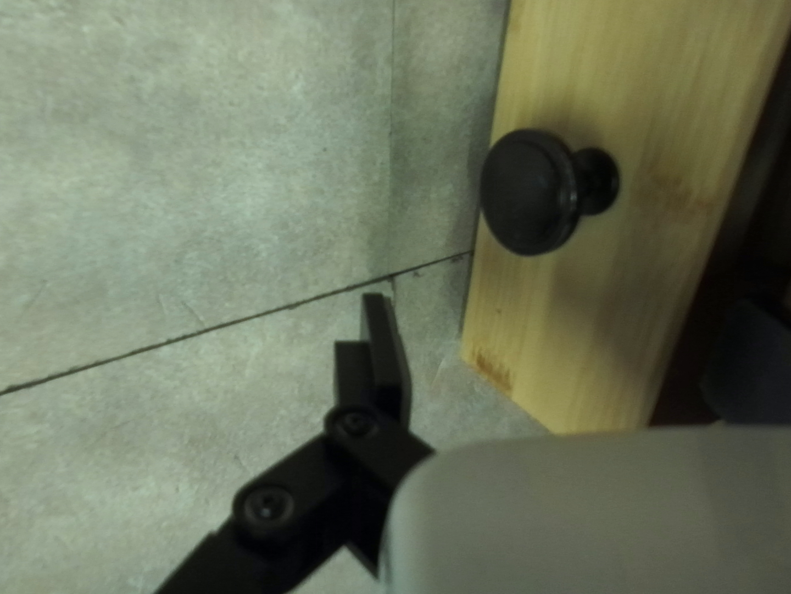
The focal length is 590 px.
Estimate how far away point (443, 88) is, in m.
0.17
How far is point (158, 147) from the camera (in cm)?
14.5
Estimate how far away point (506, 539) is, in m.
0.07
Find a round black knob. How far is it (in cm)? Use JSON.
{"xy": [548, 184], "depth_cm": 13.3}
